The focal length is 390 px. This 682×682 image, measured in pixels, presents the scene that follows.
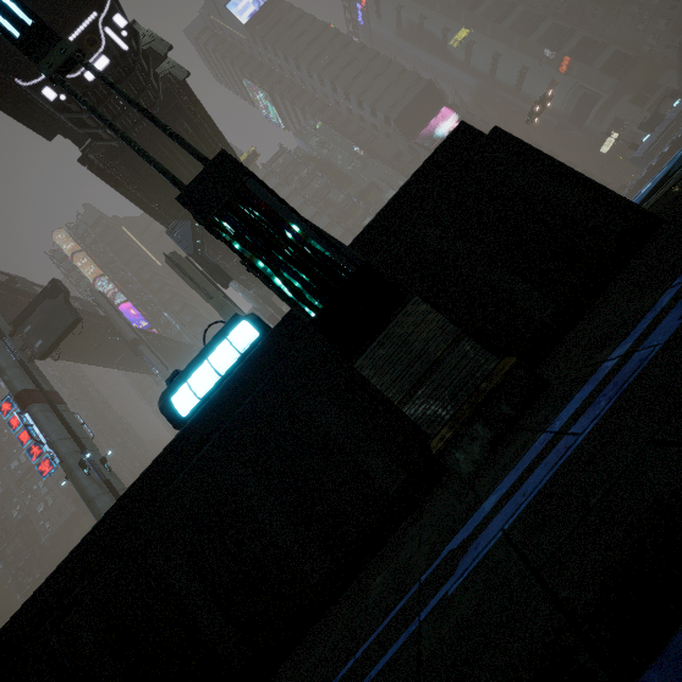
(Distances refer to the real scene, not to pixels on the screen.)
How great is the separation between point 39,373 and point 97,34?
1834 cm

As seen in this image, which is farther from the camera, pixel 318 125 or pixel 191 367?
pixel 318 125

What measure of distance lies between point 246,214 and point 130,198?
1948 centimetres

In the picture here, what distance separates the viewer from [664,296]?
67.7 inches

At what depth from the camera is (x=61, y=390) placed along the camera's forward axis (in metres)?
69.9

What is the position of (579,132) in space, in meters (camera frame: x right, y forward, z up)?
(45.04, 72.56, 39.48)

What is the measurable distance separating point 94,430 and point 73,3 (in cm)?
7157

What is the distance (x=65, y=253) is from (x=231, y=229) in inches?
3235

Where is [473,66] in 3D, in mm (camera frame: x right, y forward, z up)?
(26821, 76961, 55736)

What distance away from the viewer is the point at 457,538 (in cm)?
170

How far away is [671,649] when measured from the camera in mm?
541

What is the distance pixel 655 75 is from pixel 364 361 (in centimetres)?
9384

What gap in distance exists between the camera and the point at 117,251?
70.0m

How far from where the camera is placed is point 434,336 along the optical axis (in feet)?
8.42

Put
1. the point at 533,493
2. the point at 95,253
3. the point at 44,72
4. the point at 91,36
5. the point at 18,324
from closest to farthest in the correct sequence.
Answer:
the point at 533,493 < the point at 44,72 < the point at 91,36 < the point at 18,324 < the point at 95,253

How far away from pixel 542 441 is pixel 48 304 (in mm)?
27624

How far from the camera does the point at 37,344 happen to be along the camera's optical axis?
2213 cm

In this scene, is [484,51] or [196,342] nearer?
[196,342]

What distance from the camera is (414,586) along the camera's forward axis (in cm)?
172

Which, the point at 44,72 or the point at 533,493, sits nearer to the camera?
the point at 533,493

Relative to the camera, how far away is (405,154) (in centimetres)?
6528

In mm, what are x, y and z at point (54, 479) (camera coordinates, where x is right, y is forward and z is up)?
(-45902, 63119, -22024)

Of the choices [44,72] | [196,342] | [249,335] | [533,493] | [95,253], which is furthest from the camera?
[95,253]
